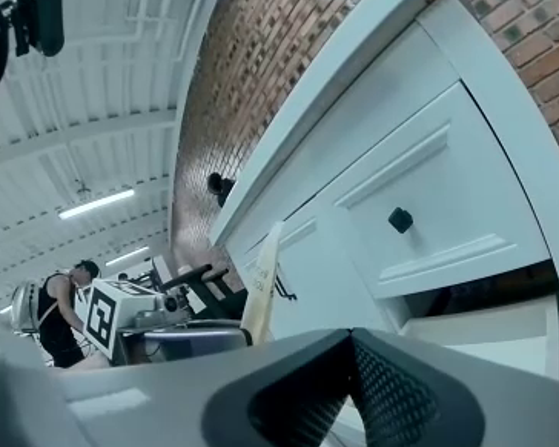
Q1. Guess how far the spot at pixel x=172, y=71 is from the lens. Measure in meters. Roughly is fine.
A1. 2.25m

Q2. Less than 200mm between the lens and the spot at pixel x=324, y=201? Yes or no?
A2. no

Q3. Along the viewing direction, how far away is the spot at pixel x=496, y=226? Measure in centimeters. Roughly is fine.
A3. 18cm

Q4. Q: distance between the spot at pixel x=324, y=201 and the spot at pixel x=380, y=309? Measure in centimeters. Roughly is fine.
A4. 22cm

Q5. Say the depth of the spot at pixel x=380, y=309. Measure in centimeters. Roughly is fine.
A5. 38cm

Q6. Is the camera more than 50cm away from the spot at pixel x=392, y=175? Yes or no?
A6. no

